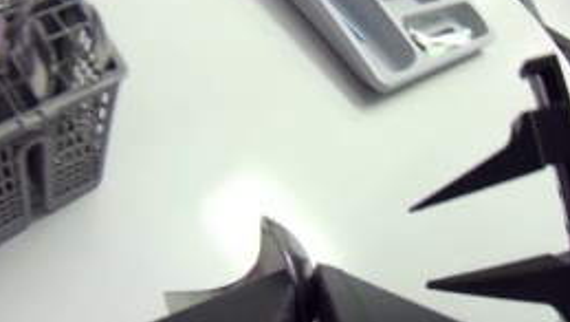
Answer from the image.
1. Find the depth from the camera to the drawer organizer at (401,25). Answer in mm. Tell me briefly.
Roughly 530 millimetres from the viewpoint.
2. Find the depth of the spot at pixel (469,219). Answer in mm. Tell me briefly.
Roughly 465 millimetres from the viewpoint.
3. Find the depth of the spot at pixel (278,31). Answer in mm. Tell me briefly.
Roughly 502 millimetres from the viewpoint.
